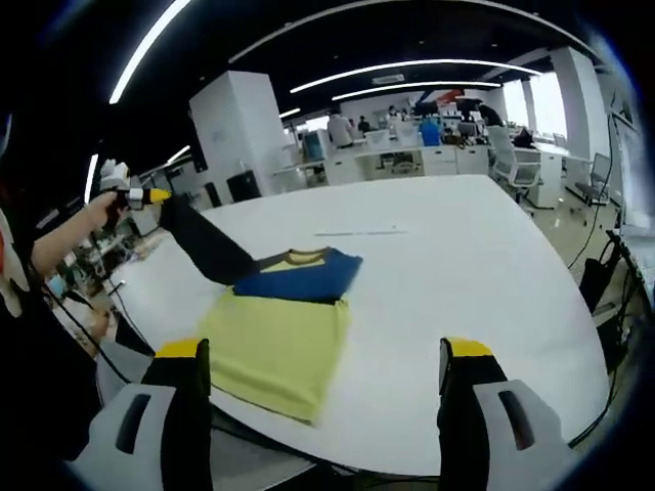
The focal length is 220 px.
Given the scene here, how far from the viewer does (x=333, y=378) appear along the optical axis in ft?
0.915

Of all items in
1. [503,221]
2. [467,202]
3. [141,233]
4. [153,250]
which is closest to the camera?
[503,221]

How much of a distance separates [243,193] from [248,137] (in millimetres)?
815

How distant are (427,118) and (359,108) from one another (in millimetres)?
2001

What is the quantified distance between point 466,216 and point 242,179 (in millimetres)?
2811

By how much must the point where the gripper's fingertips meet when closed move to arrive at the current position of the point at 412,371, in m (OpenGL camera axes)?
(0.116, -0.123, -0.125)

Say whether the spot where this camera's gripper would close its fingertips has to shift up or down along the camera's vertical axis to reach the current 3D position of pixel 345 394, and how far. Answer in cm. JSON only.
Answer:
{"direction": "down", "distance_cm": 15.2}

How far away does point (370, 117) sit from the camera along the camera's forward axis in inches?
212.41

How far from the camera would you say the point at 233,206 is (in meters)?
1.540

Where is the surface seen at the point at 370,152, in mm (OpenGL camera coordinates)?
(540, 1065, -2264)

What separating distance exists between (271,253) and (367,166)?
266.0 cm

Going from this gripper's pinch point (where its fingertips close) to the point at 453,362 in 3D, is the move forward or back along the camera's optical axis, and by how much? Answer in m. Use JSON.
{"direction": "back", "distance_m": 0.054}

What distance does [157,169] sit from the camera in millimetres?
4754

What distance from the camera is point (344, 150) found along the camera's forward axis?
273.7 cm

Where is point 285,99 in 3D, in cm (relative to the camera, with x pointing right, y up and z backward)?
(-107.0, 410.1, -498.6)

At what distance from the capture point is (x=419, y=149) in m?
2.005

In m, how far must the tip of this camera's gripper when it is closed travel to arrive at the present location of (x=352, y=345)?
0.228

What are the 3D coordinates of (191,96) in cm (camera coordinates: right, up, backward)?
(-219.8, 251.1, -247.4)

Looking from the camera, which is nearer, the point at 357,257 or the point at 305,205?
the point at 357,257

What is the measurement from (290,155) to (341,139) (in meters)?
1.624

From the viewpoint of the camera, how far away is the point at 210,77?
2.159 m

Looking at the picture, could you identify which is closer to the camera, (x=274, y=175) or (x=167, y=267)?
(x=167, y=267)

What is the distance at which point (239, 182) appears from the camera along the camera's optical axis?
277.5 cm

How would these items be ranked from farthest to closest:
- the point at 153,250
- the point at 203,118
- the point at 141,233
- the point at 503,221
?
the point at 141,233 → the point at 203,118 → the point at 153,250 → the point at 503,221

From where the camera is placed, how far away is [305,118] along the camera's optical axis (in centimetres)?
566.1

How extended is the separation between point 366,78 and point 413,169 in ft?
10.626
